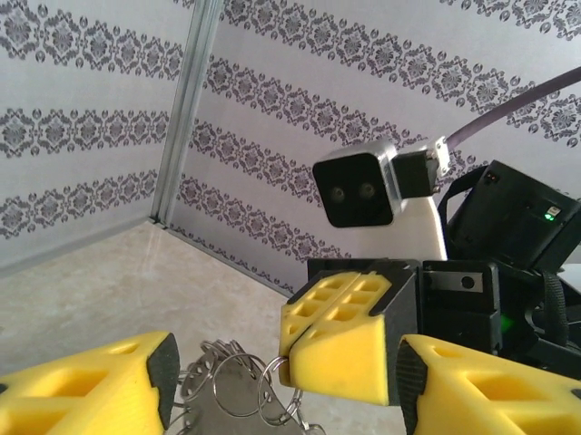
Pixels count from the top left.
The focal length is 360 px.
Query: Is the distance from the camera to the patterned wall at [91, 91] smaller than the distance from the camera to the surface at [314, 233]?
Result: yes
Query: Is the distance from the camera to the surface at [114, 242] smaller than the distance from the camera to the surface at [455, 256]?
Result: no
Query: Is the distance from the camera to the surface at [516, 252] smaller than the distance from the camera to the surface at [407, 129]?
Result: yes
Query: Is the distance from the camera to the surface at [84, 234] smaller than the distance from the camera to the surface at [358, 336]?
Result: no
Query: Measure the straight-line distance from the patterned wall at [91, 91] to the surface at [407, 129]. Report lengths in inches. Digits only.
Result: 21.0
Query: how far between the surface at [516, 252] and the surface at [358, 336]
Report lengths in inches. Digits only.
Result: 5.8
